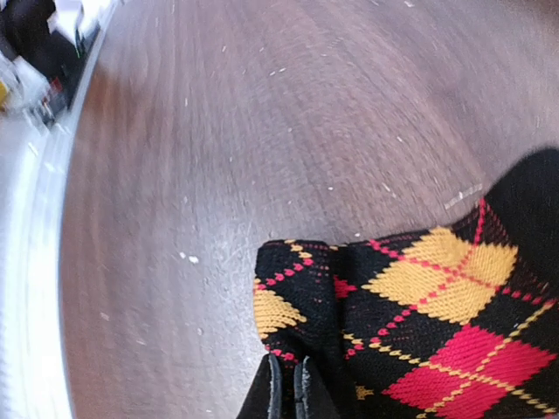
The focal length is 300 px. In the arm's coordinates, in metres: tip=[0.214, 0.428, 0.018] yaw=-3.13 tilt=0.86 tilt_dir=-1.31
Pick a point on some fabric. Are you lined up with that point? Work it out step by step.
Fabric: pixel (424, 323)
Going straight down, the gripper lands at: (294, 363)
Gap right in the picture ~ 0.046 m
Gap up in the picture ~ 0.011 m
Picture right, in the arm's axes = (cos(yaw), sin(yaw)) = (cos(-3.13), sin(-3.13)) = (-1.000, -0.012)
Picture up, in the arm's axes = (-sin(yaw), cos(yaw)) = (0.012, -1.000)
Move = gap right * picture right + gap up * picture up = 0.046 * (-1.000, -0.012) + 0.011 * (0.012, -1.000) = (-0.046, -0.012) m
Target = tip + move = (0.214, 0.428) + (-0.046, -0.012) = (0.168, 0.416) m
Distance to move = sqrt((-0.046)**2 + (-0.012)**2) = 0.048 m
Lined up (within 0.02 m)? 0.048 >= 0.02, so no
